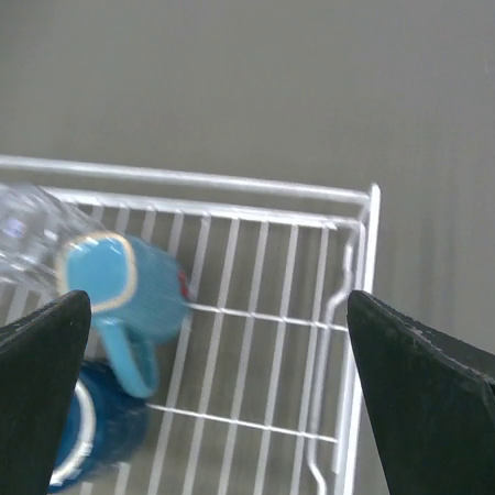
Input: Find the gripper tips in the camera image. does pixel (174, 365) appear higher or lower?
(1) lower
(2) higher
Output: 1
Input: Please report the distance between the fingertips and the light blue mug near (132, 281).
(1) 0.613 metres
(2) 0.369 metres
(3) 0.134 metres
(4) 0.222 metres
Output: 3
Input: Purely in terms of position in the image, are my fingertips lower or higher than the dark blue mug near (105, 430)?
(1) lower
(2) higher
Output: 2
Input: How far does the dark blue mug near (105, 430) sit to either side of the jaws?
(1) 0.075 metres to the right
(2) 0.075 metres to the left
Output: 2
